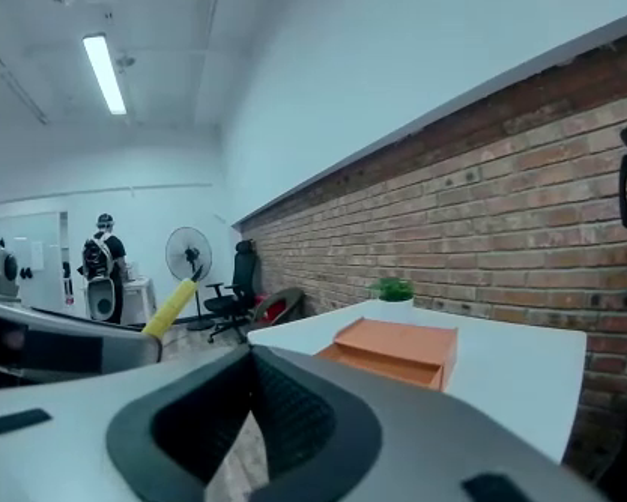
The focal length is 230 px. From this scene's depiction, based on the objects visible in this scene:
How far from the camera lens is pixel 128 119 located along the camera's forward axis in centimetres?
227.1

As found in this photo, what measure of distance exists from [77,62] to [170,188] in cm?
215.2

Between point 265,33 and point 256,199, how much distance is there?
1602 millimetres

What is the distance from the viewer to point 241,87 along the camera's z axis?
2.17m

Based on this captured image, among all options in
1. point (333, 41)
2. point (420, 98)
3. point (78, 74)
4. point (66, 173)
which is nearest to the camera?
point (420, 98)

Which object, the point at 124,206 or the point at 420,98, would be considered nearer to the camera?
the point at 420,98

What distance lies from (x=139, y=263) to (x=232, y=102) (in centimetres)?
264.1

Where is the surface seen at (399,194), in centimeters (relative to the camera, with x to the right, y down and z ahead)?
(40.0, -25.1, 104.6)

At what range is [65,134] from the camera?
1900 millimetres

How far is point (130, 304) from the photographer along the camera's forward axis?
7.128 feet

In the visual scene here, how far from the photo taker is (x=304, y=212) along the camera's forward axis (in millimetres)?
1759

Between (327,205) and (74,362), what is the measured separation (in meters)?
1.50

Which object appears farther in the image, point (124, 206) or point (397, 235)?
point (124, 206)

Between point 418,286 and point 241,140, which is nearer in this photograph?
point 418,286

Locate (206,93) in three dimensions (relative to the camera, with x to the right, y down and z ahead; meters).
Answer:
(-1.313, -2.103, 2.377)

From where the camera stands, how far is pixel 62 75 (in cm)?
118.5

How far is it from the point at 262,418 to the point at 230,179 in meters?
3.24

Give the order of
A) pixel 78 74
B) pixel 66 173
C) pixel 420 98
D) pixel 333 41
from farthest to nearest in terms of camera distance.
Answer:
pixel 66 173 → pixel 78 74 → pixel 333 41 → pixel 420 98

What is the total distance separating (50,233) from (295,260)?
142.67 inches

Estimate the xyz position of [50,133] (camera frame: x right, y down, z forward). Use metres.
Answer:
(-3.977, -1.851, 1.745)

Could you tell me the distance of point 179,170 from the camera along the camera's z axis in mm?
2930

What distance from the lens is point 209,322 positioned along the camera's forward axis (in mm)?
2888

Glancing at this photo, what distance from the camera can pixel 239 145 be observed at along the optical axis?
2445 millimetres
